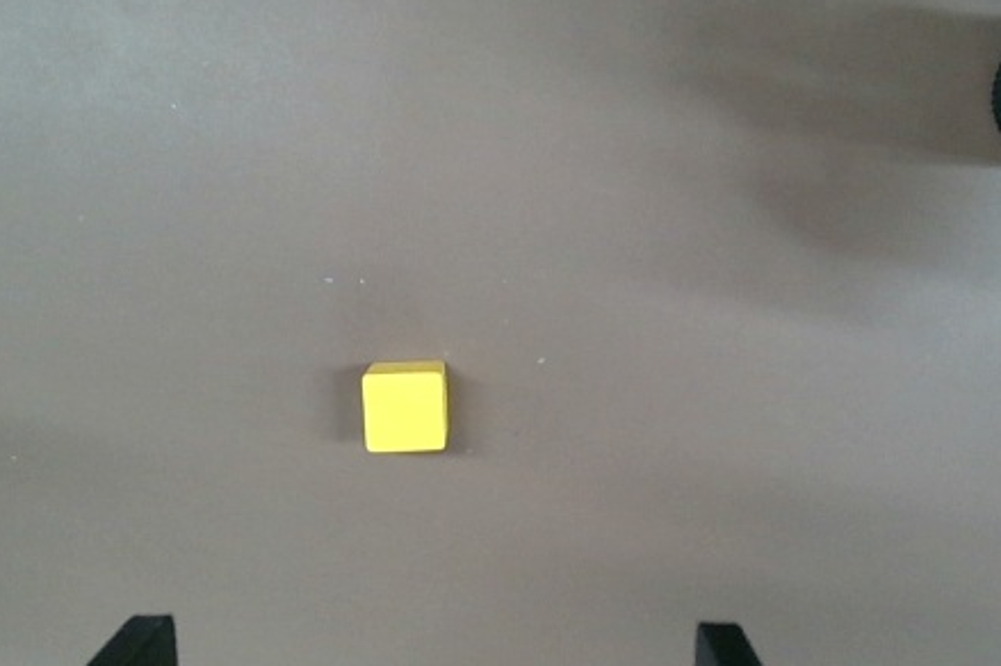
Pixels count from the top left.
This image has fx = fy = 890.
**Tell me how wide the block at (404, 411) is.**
Around 5.4 centimeters

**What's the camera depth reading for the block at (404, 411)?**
Around 55.0 centimeters

